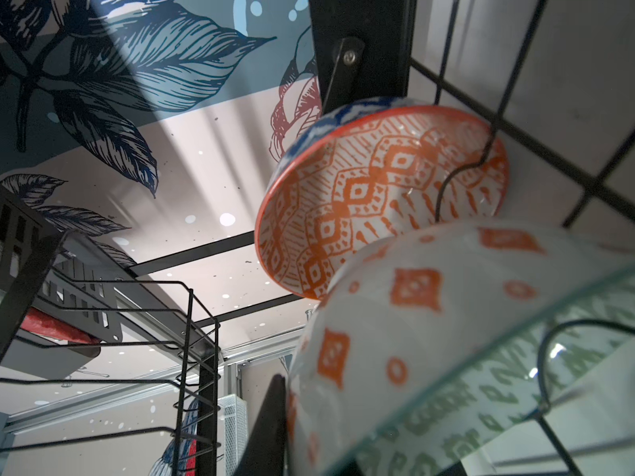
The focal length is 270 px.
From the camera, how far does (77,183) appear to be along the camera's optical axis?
0.964 ft

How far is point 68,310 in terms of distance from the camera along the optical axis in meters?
0.224

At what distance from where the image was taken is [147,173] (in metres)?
0.307

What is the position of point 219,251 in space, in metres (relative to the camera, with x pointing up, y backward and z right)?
(-0.020, -0.426, -0.161)

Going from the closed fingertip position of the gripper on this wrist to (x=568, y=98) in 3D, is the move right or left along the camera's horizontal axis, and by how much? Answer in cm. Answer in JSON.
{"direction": "right", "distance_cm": 8.6}

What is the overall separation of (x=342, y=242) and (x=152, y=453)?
0.729 metres

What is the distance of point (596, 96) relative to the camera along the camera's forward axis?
3.29 inches

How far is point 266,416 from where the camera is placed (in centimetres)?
7.2

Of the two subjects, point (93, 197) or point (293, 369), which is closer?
point (293, 369)

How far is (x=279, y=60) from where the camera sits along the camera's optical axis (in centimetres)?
25.7

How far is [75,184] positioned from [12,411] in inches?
29.54

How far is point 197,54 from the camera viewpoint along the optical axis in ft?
0.782

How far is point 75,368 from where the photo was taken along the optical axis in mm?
250

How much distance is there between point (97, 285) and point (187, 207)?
13.4 centimetres

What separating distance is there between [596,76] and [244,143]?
0.948 feet

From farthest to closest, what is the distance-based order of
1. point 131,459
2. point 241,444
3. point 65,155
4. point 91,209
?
point 131,459 → point 241,444 → point 91,209 → point 65,155

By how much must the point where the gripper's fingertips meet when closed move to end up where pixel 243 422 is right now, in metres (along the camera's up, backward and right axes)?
(-0.306, -0.450, -0.145)

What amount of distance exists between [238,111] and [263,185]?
100mm

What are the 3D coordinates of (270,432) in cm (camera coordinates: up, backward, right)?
(-4.5, -6.6, -1.2)

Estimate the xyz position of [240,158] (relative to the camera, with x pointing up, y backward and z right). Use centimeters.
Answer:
(9.1, -32.2, -9.6)

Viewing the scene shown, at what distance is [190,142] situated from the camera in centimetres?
29.4

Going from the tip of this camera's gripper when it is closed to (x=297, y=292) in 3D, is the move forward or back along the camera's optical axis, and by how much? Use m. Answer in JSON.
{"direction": "forward", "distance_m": 0.065}

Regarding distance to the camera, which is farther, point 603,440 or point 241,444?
point 241,444

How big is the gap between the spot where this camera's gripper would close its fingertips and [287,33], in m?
0.272

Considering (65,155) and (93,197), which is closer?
(65,155)

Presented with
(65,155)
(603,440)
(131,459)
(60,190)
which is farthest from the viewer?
(131,459)

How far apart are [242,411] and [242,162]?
19.06 inches
